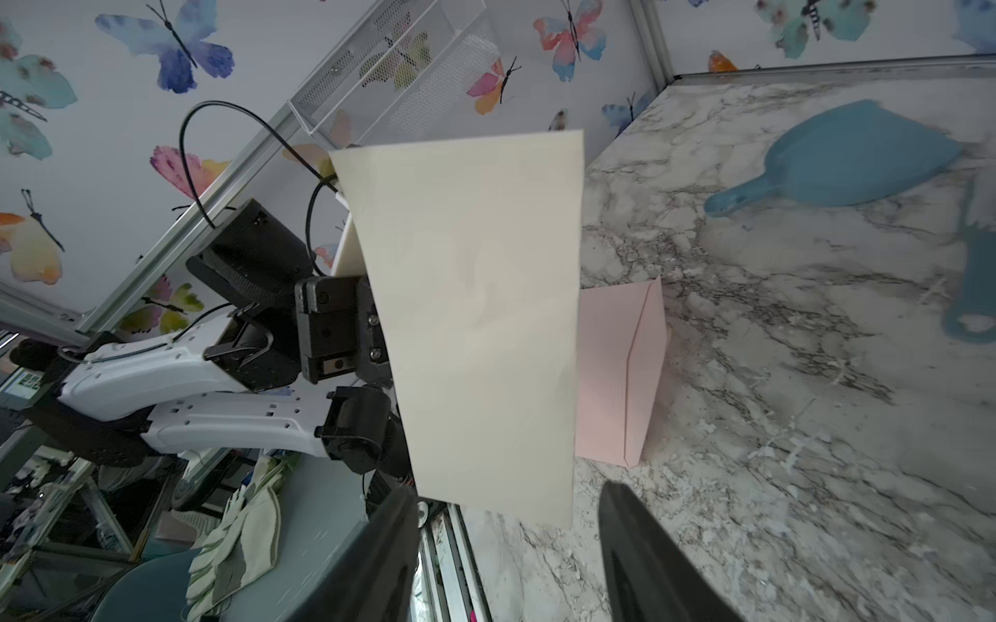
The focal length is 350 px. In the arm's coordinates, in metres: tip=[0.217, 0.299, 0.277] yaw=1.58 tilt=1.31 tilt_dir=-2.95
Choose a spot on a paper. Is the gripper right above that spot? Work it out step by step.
Paper: pixel (465, 210)
Spot straight below the gripper: (712, 619)
Offset right in the picture ≈ 0.014 m, ignoring height (the point only appears left of the landing spot because of the viewpoint)
Offset up in the picture ≈ 0.070 m
Picture right, in the arm's axes = (cos(yaw), sin(yaw)) = (cos(1.58), sin(1.58)) = (-0.009, 1.000)
Picture up, in the arm's axes = (-sin(yaw), cos(yaw)) = (-1.000, -0.009)
Move = offset right × picture right + offset up × picture up = 0.014 × (-0.009, 1.000) + 0.070 × (-1.000, -0.009) = (-0.070, 0.013) m
New position = tip + move = (0.217, 0.299) + (-0.070, 0.013) = (0.147, 0.312) m
Length of the move = √((-0.070)² + 0.013²) = 0.071 m
Lined up (within 0.02 m)? 0.071 ≥ 0.02, so no
